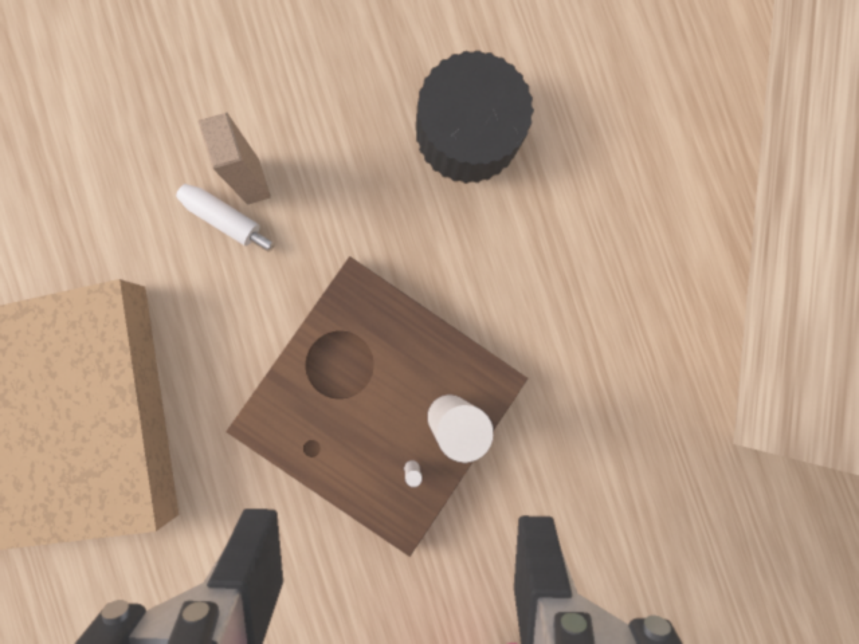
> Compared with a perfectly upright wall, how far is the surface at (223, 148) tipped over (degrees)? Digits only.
90
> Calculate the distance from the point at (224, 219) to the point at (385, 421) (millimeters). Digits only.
117
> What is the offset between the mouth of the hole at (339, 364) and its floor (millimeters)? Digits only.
7
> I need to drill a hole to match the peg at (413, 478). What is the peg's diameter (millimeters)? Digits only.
6
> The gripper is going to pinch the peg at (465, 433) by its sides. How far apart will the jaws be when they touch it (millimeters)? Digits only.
20
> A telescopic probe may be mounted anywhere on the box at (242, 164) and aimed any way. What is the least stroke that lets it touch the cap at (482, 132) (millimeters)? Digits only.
74
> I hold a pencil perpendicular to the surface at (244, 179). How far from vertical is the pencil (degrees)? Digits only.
90
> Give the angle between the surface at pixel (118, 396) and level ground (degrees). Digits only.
16
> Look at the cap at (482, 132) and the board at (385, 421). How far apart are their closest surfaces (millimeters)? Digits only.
59
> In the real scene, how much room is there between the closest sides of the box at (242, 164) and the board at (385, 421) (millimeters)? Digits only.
49
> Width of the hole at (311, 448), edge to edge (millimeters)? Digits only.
8
